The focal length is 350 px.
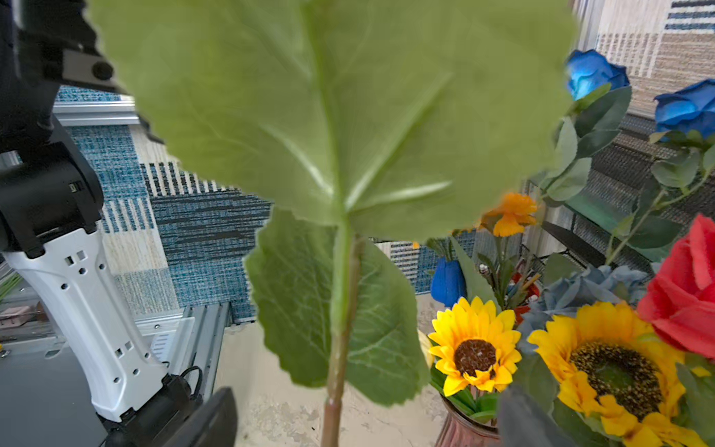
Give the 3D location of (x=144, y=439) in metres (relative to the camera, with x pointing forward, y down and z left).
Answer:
(0.413, 0.231, 0.244)

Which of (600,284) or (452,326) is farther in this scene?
(452,326)

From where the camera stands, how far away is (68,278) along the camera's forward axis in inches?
13.58

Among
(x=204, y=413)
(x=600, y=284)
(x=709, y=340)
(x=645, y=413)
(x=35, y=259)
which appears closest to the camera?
(x=204, y=413)

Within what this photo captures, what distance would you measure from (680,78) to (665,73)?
1.05 inches

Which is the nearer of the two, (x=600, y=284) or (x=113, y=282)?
(x=600, y=284)

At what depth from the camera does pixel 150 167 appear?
24.88 inches

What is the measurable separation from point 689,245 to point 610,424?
0.321ft

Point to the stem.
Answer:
(334,389)

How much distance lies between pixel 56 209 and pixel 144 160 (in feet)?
1.069

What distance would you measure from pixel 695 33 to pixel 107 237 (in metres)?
1.022

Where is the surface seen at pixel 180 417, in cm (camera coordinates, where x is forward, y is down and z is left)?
(45.6, 23.1, 22.5)

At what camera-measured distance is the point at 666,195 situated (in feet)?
0.962

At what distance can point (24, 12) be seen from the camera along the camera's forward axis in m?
0.095

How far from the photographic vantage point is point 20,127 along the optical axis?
0.906 feet

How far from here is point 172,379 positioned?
1.506ft

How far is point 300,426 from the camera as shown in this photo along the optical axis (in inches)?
21.25

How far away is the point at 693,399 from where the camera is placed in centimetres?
17.6
